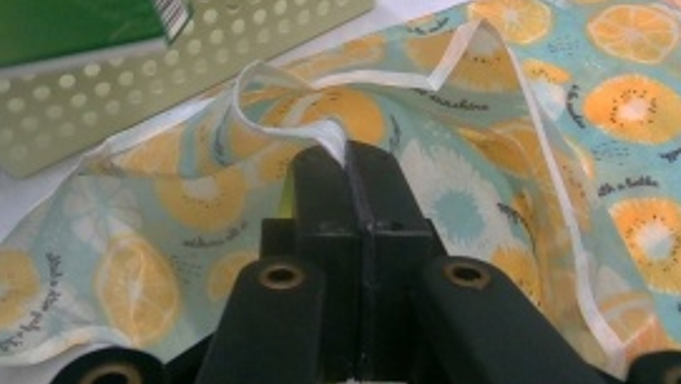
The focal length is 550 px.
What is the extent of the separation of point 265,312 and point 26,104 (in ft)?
0.911

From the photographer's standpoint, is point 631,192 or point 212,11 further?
point 212,11

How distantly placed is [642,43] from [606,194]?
0.110 meters

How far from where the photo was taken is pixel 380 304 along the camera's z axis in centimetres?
8.1

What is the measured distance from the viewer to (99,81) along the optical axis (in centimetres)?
29.7

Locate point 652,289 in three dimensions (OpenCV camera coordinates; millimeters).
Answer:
(131, 41, 247)

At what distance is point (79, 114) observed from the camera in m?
0.305

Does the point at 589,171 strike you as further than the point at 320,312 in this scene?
Yes

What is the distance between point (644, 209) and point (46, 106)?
0.311 metres

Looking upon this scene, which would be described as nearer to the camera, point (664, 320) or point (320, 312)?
point (320, 312)

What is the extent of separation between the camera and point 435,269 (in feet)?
0.247

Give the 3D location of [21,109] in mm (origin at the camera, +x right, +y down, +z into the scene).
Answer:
(-175, -45, 281)

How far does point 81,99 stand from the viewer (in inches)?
11.81

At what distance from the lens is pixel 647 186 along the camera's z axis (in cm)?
27.6

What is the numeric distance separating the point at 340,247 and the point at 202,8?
0.260 m

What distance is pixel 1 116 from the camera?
0.278 meters

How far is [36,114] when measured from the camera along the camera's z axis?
11.37 inches

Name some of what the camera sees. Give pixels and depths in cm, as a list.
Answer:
- fruit-print cloth bag [662, 109]: 30.1 cm
